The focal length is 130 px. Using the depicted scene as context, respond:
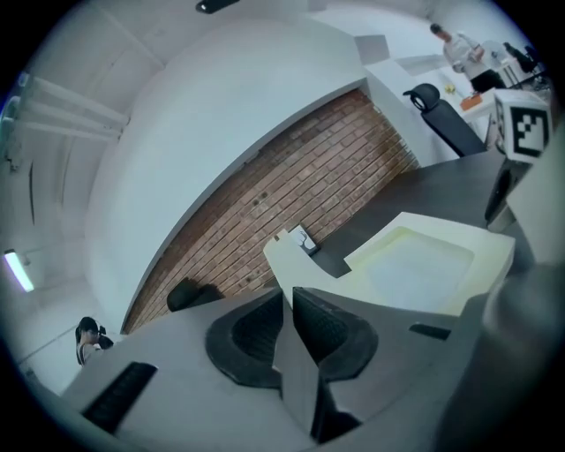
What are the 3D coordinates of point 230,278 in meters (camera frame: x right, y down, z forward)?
(-0.389, 0.386, 0.866)

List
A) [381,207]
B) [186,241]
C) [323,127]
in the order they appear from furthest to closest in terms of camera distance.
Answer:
[186,241] → [323,127] → [381,207]

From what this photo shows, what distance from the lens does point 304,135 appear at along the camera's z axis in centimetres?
72.7

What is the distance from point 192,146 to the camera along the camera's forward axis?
0.630m

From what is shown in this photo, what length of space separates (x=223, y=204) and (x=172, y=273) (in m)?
0.804

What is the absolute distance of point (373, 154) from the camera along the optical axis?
28.03 inches

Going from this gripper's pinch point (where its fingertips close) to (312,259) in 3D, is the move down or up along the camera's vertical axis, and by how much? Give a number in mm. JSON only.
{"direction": "down", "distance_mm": 132}

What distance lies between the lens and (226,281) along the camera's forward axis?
0.871 meters

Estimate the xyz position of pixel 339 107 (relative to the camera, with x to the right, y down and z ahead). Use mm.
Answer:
(360, -787, 683)

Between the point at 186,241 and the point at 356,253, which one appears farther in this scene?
the point at 186,241

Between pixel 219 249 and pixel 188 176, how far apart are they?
508mm

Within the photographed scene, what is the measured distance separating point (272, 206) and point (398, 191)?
0.701 metres

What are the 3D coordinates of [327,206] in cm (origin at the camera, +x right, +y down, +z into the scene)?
(25.3, -10.9, 77.0)

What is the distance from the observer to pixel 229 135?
61.4 cm

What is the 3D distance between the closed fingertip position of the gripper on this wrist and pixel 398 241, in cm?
37.0

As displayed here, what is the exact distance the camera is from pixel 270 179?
771 millimetres

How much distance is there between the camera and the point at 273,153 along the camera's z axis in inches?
29.55

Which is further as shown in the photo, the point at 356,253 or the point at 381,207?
the point at 381,207

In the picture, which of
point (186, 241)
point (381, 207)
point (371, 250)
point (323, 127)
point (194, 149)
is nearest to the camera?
point (371, 250)

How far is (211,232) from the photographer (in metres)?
0.833

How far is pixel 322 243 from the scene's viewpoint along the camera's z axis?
2.505ft

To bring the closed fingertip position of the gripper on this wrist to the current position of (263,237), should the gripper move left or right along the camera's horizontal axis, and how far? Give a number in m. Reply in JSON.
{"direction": "left", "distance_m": 0.146}

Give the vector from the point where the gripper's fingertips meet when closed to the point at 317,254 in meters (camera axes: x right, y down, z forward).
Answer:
(0.161, 0.110, 0.579)

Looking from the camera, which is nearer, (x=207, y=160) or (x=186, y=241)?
(x=207, y=160)

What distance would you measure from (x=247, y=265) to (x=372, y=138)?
47.11 inches

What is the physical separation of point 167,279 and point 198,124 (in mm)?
1271

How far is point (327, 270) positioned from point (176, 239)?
1080mm
